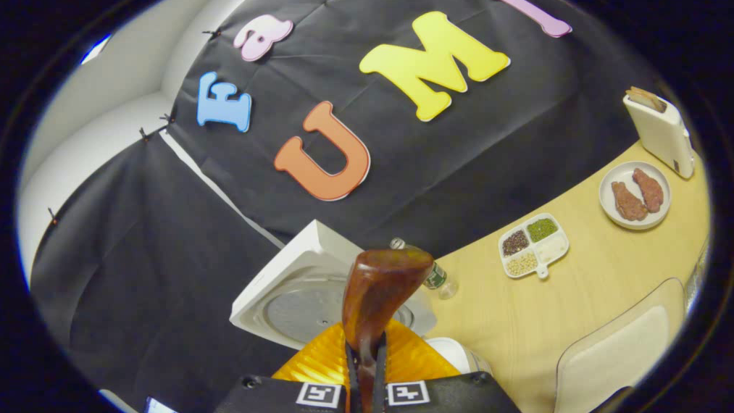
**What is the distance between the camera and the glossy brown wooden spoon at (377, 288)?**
0.080 meters

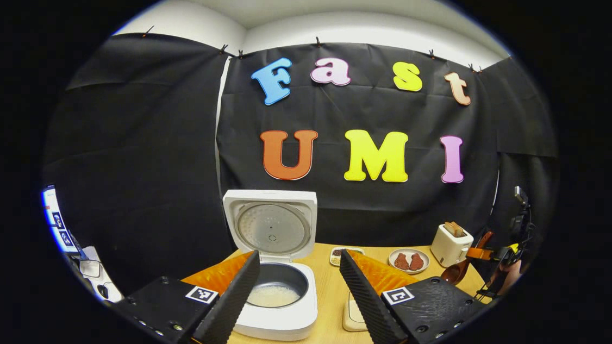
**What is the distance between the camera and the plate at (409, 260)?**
0.528 meters

